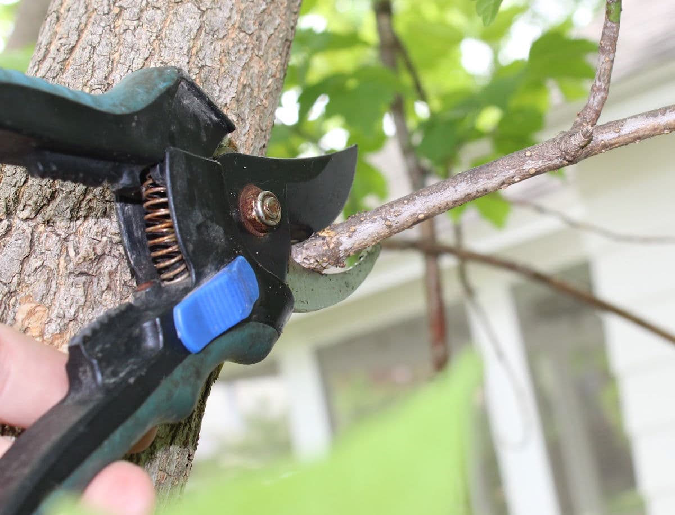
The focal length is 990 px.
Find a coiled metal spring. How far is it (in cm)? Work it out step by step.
Pixel: (161, 233)
Endpoints: (148, 174), (173, 282)
Apparent size = sqrt((173 - 148)**2 + (282 - 174)**2) = 111 px
Actual size ~ 3.0 cm
Distance from the camera = focal length * actual size / apparent size = 990 * 3.0 / 111 = 26.8 cm
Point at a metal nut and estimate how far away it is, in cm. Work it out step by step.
Pixel: (259, 209)
Endpoints: (248, 184), (267, 232)
Apparent size = sqrt((267 - 248)**2 + (232 - 184)**2) = 52 px
Actual size ~ 1.5 cm
Distance from the camera = focal length * actual size / apparent size = 990 * 1.5 / 52 = 28.6 cm
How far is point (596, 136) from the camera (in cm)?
27.7
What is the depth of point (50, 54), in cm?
31.4
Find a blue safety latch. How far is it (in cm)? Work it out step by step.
Pixel: (216, 305)
Endpoints: (180, 340), (252, 269)
Apparent size = sqrt((252 - 180)**2 + (340 - 269)**2) = 101 px
Actual size ~ 2.8 cm
Distance from the camera = focal length * actual size / apparent size = 990 * 2.8 / 101 = 27.4 cm
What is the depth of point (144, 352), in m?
0.256
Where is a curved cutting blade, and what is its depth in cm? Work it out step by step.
Pixel: (327, 283)
Endpoints: (293, 296), (377, 260)
Apparent size = sqrt((377 - 293)**2 + (296 - 260)**2) = 91 px
Actual size ~ 2.9 cm
Distance from the camera = focal length * actual size / apparent size = 990 * 2.9 / 91 = 31.5 cm
